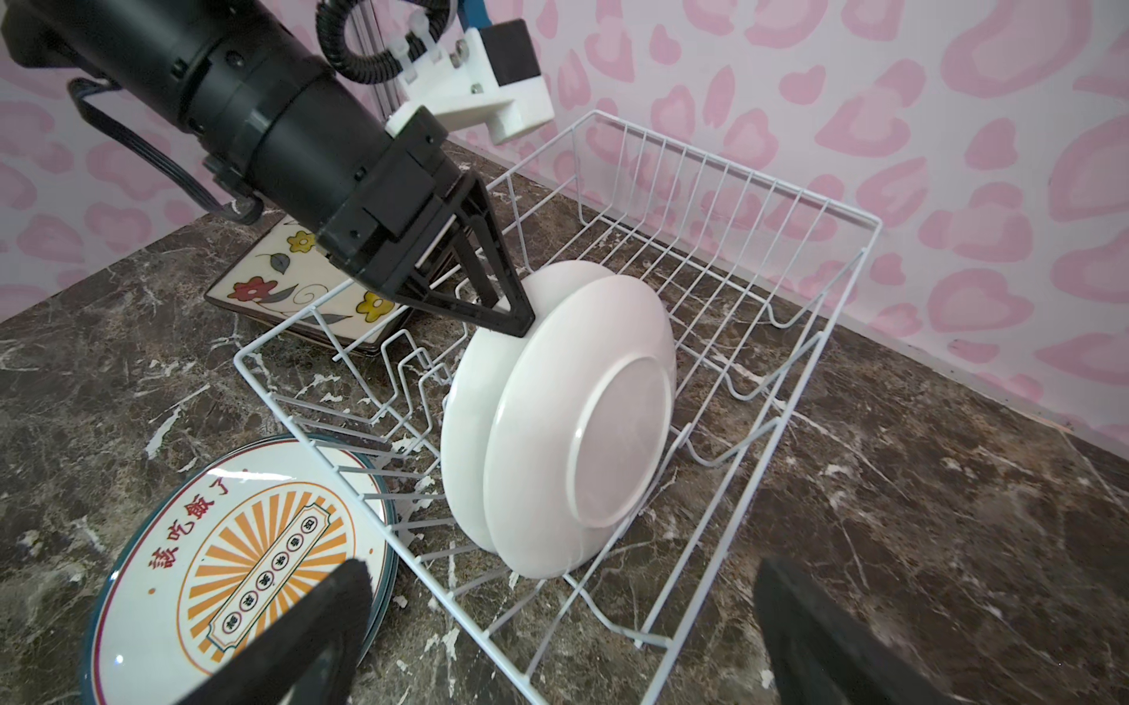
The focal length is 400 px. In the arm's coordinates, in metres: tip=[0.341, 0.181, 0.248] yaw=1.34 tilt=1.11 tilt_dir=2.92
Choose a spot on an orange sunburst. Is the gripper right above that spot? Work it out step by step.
Orange sunburst: pixel (245, 549)
Spot straight below the gripper: (564, 641)
Gap right in the picture ≈ -0.251 m
Gap up in the picture ≈ 0.052 m
Picture right, in the arm's axes = (cos(yaw), sin(yaw)) = (cos(1.34), sin(1.34)) = (0.229, 0.973)
Picture up, in the arm's axes = (-sin(yaw), cos(yaw)) = (-0.973, 0.229)
Move = gap right · picture right + gap up · picture up = -0.251 · (0.229, 0.973) + 0.052 · (-0.973, 0.229) = (-0.108, -0.232) m
Target = tip + move = (0.341, 0.181) + (-0.108, -0.232) = (0.233, -0.051) m
Length of the move = √((-0.108)² + (-0.232)²) = 0.256 m
Lined up (within 0.02 m)? 0.256 ≥ 0.02, so no
